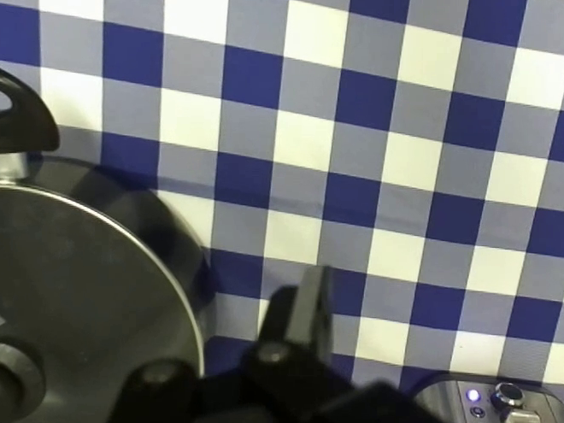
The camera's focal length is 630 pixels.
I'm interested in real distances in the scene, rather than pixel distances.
Query: The point at (x=199, y=85) and the point at (x=307, y=154): distance?
Result: ~4 inches.
Query: depth from camera for the purple light
Result: ~20 inches.
